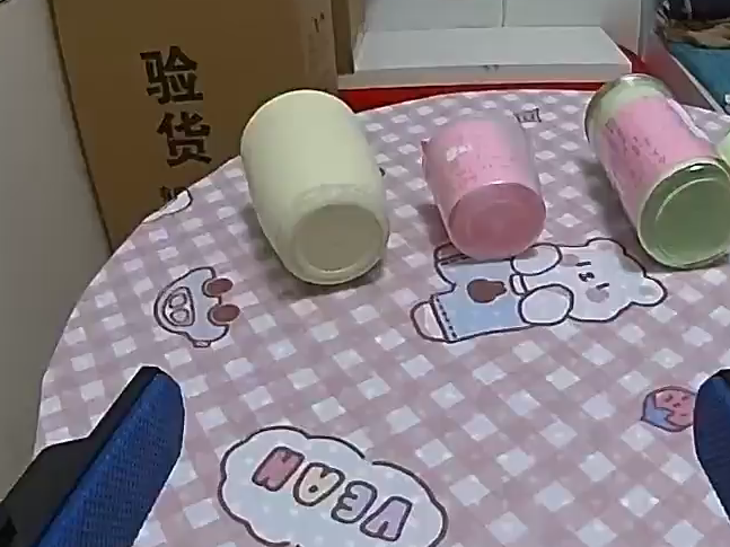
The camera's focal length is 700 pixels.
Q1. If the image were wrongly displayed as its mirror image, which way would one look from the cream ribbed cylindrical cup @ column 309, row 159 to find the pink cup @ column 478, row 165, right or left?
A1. left

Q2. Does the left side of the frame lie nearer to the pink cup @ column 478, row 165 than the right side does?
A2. no

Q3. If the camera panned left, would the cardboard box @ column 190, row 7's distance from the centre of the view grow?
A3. no

